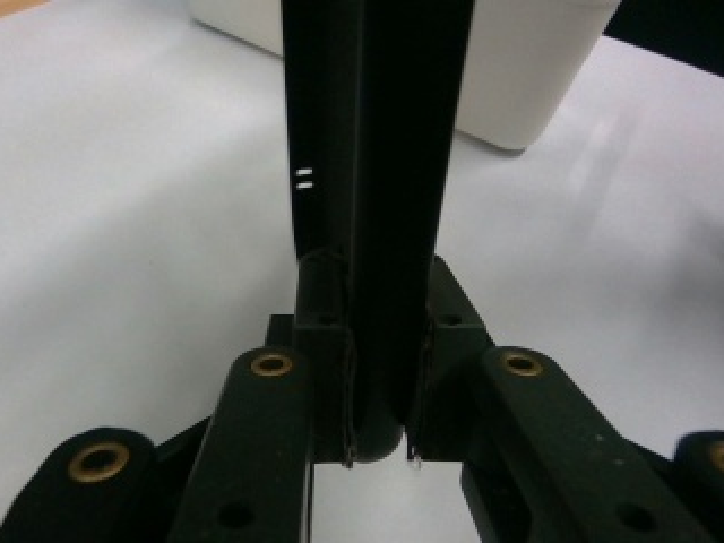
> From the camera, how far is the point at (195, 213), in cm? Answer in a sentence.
The distance from the camera to the point at (195, 213) is 23.3 centimeters.
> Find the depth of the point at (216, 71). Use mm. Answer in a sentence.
The point at (216, 71) is at a depth of 314 millimeters.
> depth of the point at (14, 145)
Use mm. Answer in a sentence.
The point at (14, 145) is at a depth of 241 millimeters.
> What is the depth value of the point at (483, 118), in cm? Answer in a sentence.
The point at (483, 118) lies at roughly 28.8 centimeters from the camera.
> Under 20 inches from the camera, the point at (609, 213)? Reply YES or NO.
YES
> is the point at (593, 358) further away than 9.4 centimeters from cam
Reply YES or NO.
YES
